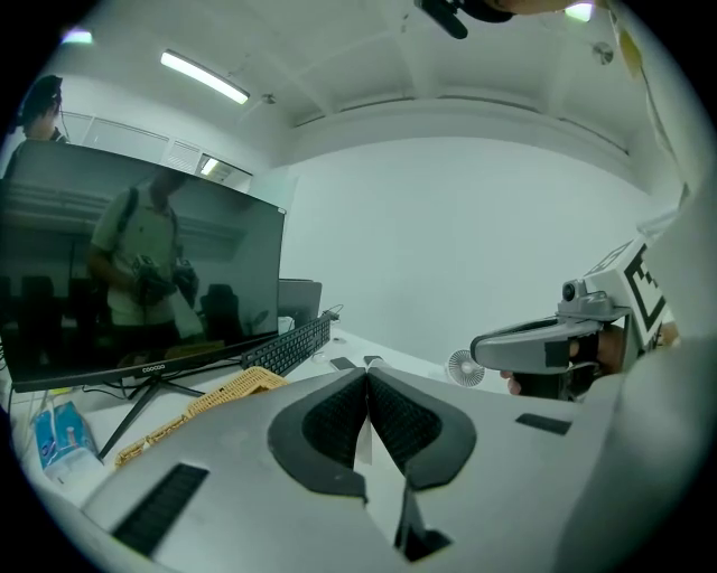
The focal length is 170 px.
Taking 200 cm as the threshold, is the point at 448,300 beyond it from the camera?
no

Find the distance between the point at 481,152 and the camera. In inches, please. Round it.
roughly 43 in

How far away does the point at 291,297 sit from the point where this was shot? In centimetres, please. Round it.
roughly 59 cm

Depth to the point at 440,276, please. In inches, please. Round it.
roughly 49 in

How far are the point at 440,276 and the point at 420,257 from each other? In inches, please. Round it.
roughly 9 in

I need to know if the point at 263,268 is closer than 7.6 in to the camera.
no

